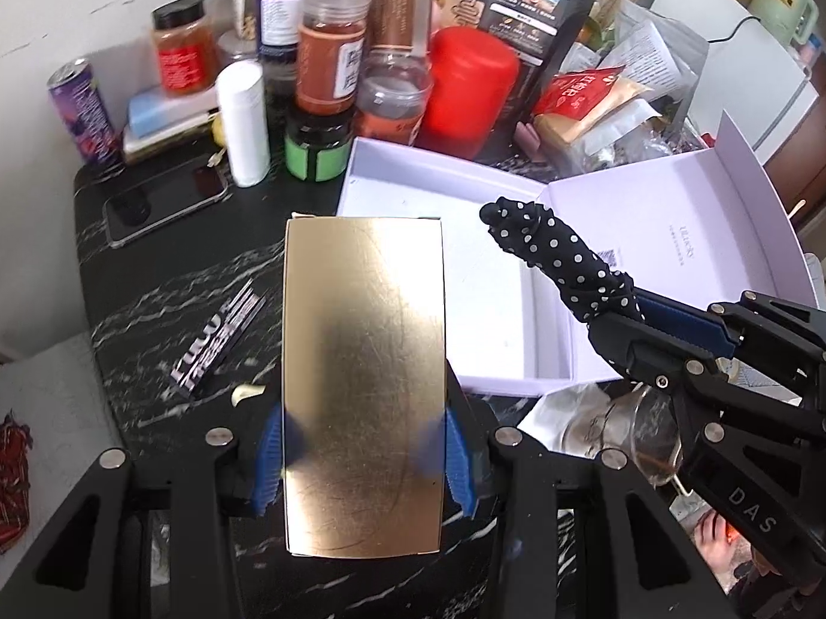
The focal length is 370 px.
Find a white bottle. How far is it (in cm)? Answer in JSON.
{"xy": [239, 83], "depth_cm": 27.8}
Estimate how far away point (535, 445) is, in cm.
7.2
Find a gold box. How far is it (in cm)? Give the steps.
Position in the image: (362, 337)
Edge pixels: (282, 387), (445, 387)
Size in the image = 445 - 282 = 163 px
True size ≈ 4.2 cm
Depth = focal length * true size / size in the image = 370 * 4.2 / 163 = 9.5 cm
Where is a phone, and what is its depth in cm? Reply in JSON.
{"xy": [189, 185], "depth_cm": 37.1}
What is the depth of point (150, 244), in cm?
33.7
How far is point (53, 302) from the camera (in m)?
0.54
